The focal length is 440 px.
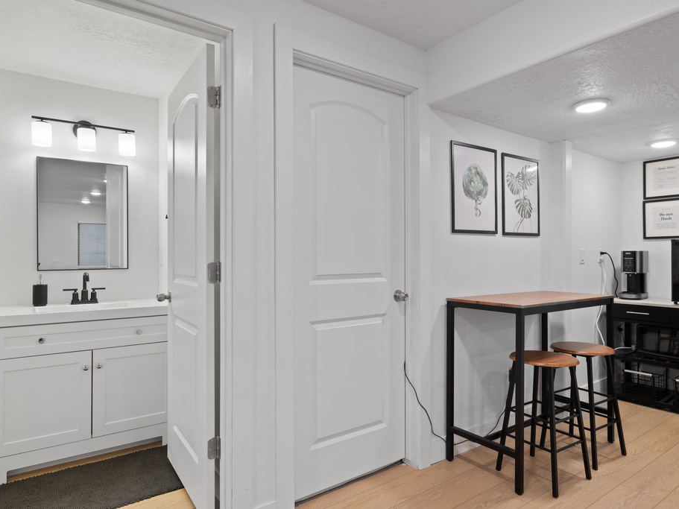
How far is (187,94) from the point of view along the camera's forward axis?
2106 millimetres

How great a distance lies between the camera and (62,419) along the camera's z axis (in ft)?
8.17

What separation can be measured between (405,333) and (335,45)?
1520 millimetres

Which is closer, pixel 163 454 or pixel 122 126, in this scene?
pixel 163 454

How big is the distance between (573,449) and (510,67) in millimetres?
2199

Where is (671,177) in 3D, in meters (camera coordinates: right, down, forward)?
(2.80, -0.64, 3.63)

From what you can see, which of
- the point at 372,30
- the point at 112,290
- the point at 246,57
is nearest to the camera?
the point at 246,57

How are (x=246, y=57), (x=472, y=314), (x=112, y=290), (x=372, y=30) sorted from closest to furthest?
(x=246, y=57) < (x=372, y=30) < (x=472, y=314) < (x=112, y=290)

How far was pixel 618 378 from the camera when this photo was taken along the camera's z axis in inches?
140

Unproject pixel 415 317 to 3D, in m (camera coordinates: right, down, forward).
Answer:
(0.42, 0.34, 2.41)

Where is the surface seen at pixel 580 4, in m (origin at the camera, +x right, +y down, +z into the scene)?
(0.98, -1.02, 1.77)

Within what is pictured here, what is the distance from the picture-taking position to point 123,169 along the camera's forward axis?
3203mm

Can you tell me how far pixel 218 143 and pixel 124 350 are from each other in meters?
1.54

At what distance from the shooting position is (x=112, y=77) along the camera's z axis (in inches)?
116

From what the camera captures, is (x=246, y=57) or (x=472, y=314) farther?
(x=472, y=314)

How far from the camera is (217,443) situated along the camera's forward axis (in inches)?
72.8

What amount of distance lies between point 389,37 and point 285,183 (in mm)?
1033

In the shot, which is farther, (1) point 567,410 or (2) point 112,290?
(2) point 112,290

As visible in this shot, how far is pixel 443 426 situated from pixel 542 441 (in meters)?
0.64

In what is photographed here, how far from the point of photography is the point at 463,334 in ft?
8.62

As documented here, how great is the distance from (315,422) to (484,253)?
4.84 ft

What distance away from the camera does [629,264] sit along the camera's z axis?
3.68m

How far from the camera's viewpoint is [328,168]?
7.07 ft
